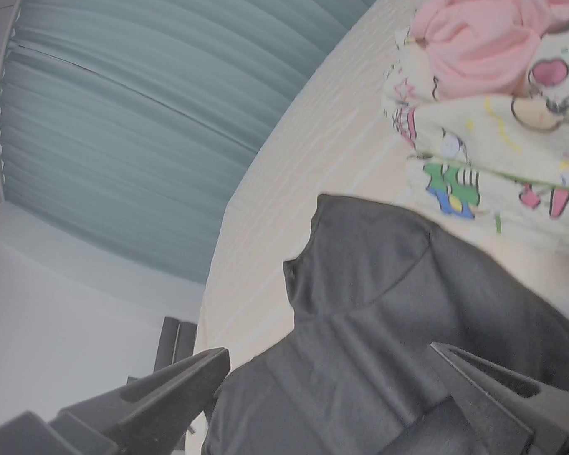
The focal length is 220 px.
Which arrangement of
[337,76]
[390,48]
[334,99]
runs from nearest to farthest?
[390,48] → [334,99] → [337,76]

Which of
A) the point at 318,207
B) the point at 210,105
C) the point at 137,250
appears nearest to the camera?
the point at 318,207

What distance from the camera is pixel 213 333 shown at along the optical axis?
1.883 feet

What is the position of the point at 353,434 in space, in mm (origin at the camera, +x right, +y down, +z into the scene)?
(47, 160, 117)

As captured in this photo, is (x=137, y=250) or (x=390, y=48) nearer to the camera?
(x=390, y=48)

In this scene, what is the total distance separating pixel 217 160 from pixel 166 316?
1547 millimetres

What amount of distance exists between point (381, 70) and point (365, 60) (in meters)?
0.14

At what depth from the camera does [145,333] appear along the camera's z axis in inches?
69.93

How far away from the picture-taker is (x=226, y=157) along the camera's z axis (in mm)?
1528

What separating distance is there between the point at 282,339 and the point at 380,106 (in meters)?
0.36

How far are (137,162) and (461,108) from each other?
1.92 meters

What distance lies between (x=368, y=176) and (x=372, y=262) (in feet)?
0.38

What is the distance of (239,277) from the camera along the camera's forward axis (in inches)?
20.94

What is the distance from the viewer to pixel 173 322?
1918mm

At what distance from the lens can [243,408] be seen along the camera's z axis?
27.2 centimetres

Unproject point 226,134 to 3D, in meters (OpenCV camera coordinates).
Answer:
(-0.402, -0.630, 1.417)

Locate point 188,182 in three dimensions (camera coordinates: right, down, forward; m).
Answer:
(-0.755, -0.353, 1.646)

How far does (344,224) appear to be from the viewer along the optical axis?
0.759 ft

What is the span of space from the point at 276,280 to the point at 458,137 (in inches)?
12.03

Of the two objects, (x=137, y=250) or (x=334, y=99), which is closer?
(x=334, y=99)

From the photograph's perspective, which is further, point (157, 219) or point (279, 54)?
point (157, 219)

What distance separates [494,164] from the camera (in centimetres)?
8.4

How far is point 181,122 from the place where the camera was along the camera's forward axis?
4.417 feet
